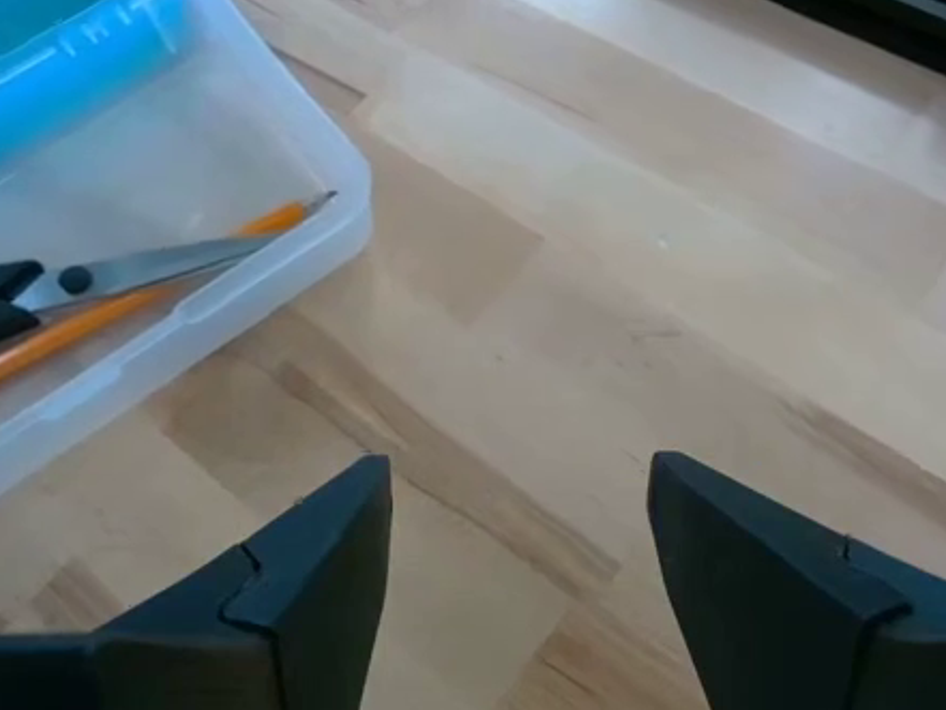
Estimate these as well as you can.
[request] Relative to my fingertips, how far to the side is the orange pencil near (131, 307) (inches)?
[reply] 5.1 in left or so.
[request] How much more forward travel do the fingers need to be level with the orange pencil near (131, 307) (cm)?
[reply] Around 13.9 cm to go.
